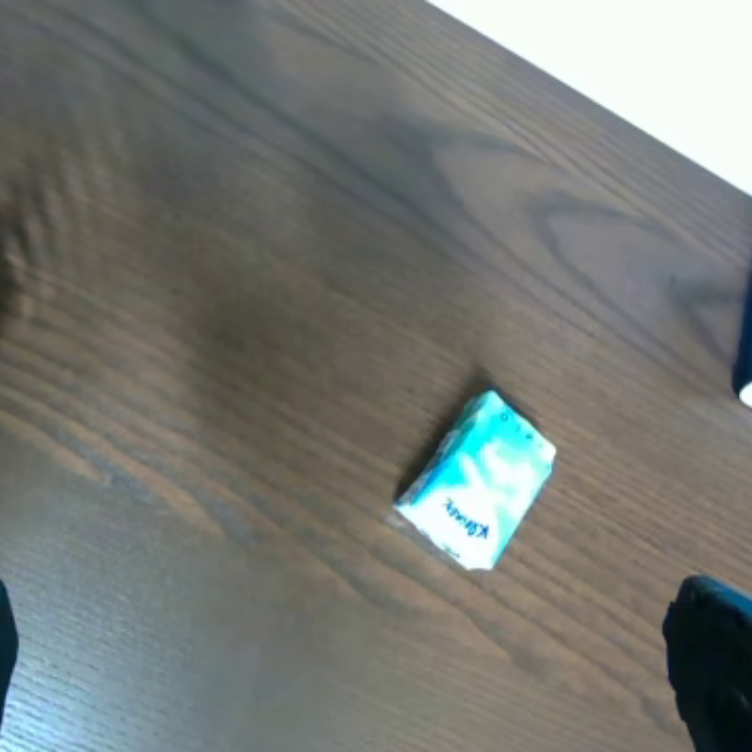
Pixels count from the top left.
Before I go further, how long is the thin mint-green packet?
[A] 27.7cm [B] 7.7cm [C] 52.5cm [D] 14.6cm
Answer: [B] 7.7cm
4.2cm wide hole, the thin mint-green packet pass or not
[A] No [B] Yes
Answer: [A] No
